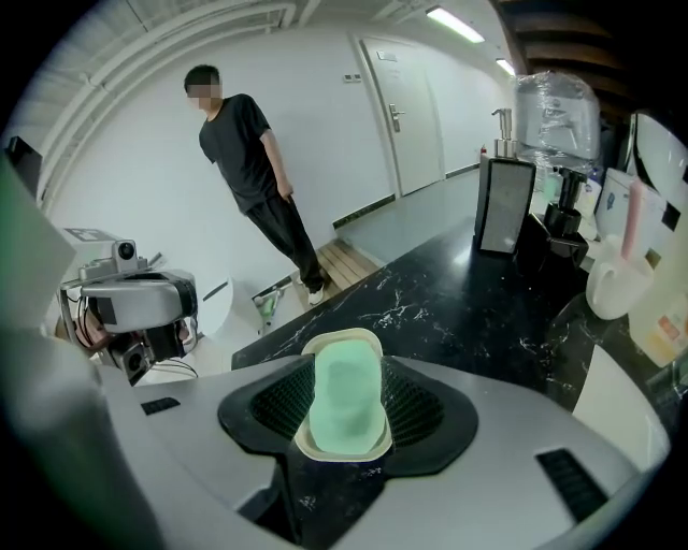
What is the Euclidean distance between the point at (429, 321) and the person seen at (253, 161)? A rough figure will do. Use a full sentence. A string stretched from the point at (429, 321) to the person seen at (253, 161) would measure 40 in.
How far away from the viewer does the point at (345, 345) sit? A rough figure will do. Use a full sentence. From where the picture was taken, the point at (345, 345) is about 5 in away.
How far back from the lens is the person seen at (253, 161)? A rough figure will do. Use a full sentence. The person seen at (253, 161) sits 27 in from the camera.
I want the depth gap: how far behind the black marble counter seen at (453, 313) is the point at (209, 294)? A rough figure will do. Use a full sentence. Measured from the camera, the point at (209, 294) sits behind the black marble counter seen at (453, 313) by 47 in.
As seen in the photo, which lies farther from the camera: the point at (346, 226) or the point at (307, 150)? Use a full sentence. Of the pair the point at (346, 226) and the point at (307, 150), the one farther out is the point at (346, 226).
How much distance separates the camera from the point at (325, 355)? A rough figure will do. Use a full sentence. The camera is separated from the point at (325, 355) by 5 in.
